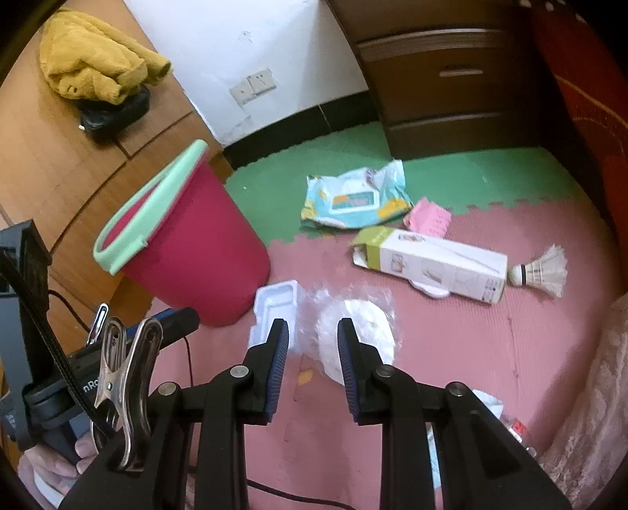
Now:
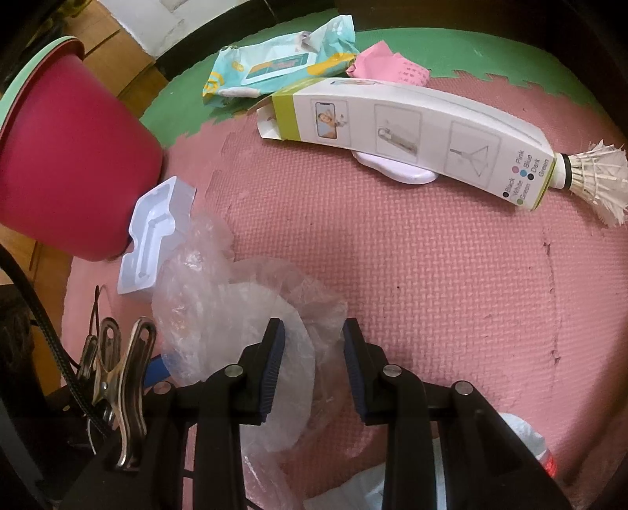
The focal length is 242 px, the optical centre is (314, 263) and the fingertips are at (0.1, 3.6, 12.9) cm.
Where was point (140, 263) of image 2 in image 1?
[263, 333]
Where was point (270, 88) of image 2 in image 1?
[352, 223]
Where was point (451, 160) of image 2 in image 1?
[456, 285]
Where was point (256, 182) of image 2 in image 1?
[350, 292]
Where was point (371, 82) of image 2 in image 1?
[419, 238]
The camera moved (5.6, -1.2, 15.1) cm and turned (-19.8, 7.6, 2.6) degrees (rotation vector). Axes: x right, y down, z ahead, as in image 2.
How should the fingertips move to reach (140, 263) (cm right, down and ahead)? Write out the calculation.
Same point in image 1: (263, 333)
Lens distortion: too large to triangulate
Estimated depth ≈ 20.4 cm
Right of the camera ≈ -18.1 cm
Down from the camera ≈ 0.0 cm
From the fingertips = (right, down, depth) − fingertips = (-18.1, 0.0, 20.4) − (0.1, 3.6, 12.9) = (-18.2, -3.6, 7.5) cm
Between the fingers? no
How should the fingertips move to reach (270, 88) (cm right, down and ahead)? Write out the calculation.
Same point in image 1: (352, 223)
Lens distortion: too large to triangulate
Estimated depth ≈ 20.9 cm
Right of the camera ≈ -4.8 cm
Down from the camera ≈ -19.0 cm
From the fingertips = (right, down, depth) − fingertips = (-4.8, -19.0, 20.9) − (0.1, 3.6, 12.9) = (-4.9, -22.6, 8.0) cm
Between the fingers? no
